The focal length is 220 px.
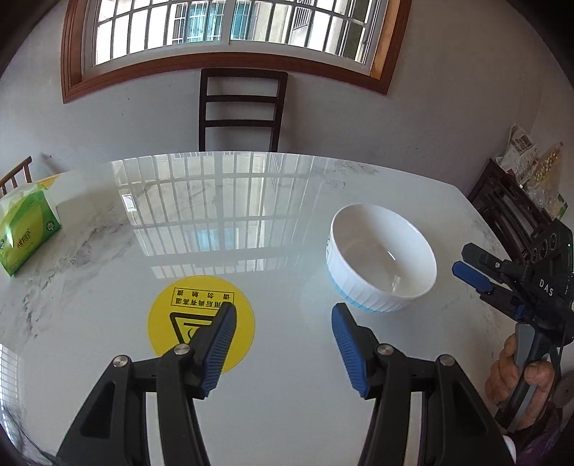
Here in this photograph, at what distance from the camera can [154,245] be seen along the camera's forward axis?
0.699ft

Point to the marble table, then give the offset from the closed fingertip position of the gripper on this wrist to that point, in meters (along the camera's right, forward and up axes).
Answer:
(287, 393), offset (0.003, 0.012, -0.077)

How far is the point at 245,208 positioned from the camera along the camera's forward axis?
0.894 feet

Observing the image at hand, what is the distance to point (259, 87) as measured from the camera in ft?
2.312

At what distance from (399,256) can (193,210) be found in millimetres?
252

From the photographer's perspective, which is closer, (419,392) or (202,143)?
(419,392)

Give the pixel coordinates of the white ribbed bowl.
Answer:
(381,264)

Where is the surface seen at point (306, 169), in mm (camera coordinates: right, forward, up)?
(42, 367, 138)

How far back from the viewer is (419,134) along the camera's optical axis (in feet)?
3.180

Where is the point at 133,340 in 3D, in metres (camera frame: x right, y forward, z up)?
(-0.129, 0.145, -0.080)

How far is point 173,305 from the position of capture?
0.573ft

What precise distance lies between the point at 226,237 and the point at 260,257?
47mm

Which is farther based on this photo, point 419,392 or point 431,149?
point 431,149

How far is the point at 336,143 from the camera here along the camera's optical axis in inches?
38.19

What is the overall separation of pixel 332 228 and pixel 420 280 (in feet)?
0.348

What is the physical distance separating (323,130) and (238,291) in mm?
948

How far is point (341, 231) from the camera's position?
0.667 ft

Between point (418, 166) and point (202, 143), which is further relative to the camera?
point (418, 166)

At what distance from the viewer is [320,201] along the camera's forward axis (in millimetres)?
307
